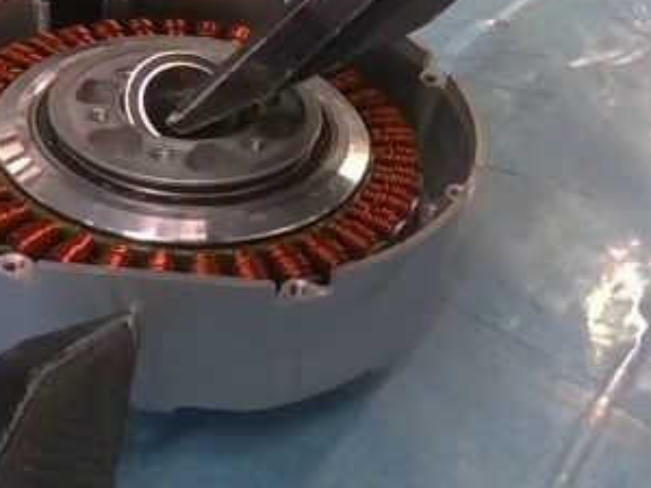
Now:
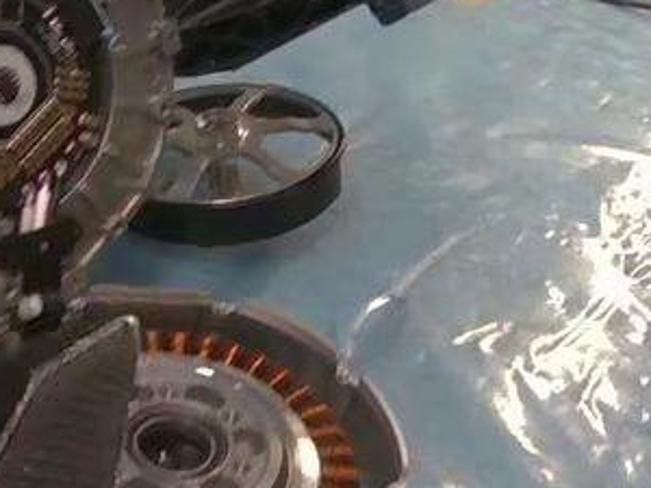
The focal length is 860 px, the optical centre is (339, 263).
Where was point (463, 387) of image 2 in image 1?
[582, 104]
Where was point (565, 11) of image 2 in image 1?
out of view
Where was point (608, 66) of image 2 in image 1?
out of view
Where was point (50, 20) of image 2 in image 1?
out of view
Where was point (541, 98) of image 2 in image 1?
out of view
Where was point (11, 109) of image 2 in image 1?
out of view
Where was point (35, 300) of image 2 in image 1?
out of view
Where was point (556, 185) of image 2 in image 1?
out of view
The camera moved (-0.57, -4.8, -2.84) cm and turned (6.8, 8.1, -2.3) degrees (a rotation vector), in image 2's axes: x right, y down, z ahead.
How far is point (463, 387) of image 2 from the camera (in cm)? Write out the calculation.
In image 1: (582, 104)
Lens distortion: small
With the camera's turn undone = (582, 104) rotated by (-6.8, -8.1, 2.3) degrees = (456, 218)
Parallax in y = 218 - 387 = -169 px
Pixels from centre = 218 - 263 = -45 px
Depth = (focal length * move down - pixels from centre * move ahead) / parallax = (860 * (-4.8) - (-45) * (-2.84)) / (-169) = (-4128 - 127.8) / (-169) = -4255.8 / (-169) = 25.2 cm
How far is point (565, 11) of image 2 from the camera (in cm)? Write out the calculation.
In image 1: out of view, so can't triangulate
Estimated depth ~ 62.4 cm
